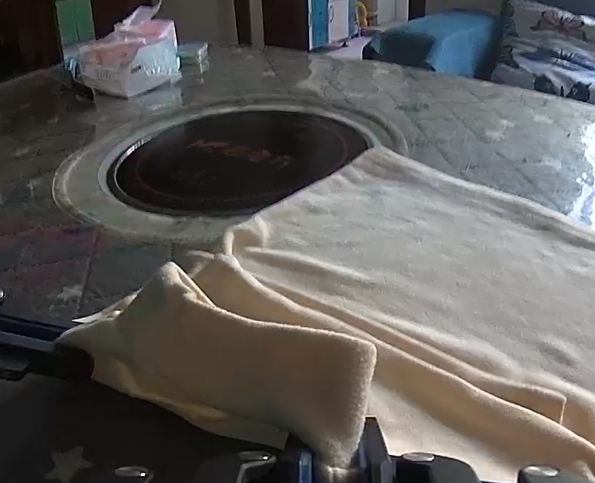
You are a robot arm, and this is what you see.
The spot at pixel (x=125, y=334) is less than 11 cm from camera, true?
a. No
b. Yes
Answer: a.
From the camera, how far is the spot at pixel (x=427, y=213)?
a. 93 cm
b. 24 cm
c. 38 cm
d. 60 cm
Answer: c.
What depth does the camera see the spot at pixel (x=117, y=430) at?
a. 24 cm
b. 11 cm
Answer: a.
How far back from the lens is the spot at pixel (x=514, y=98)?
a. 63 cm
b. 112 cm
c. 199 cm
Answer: a.
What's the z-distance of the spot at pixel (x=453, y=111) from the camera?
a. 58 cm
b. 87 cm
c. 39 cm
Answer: a.
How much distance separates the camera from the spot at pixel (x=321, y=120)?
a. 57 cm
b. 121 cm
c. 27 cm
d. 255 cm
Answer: a.
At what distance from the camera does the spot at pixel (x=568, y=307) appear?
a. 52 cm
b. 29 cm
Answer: b.
